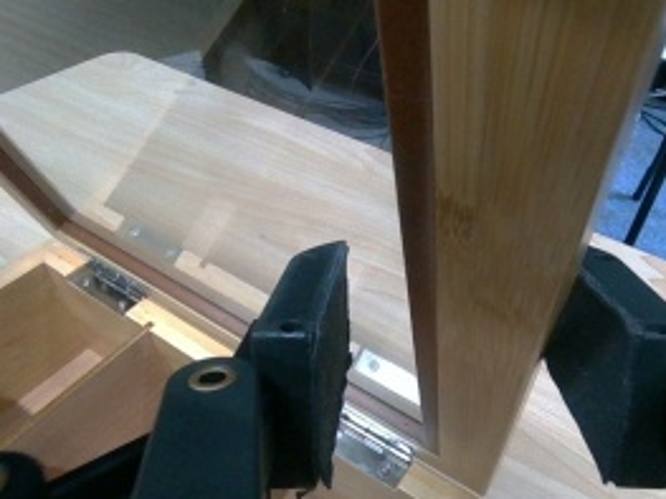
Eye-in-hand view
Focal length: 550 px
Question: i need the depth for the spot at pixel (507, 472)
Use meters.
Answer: Around 0.259 meters.

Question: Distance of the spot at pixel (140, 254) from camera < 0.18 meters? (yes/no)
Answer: No.

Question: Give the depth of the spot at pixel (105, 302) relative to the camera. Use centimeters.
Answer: Around 25.1 centimeters.

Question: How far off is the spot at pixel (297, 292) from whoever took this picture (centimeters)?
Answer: Around 8.4 centimeters.

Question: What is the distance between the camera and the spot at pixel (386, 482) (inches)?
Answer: Around 7.3 inches.

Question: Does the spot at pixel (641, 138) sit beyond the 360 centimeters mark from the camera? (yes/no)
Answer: No.

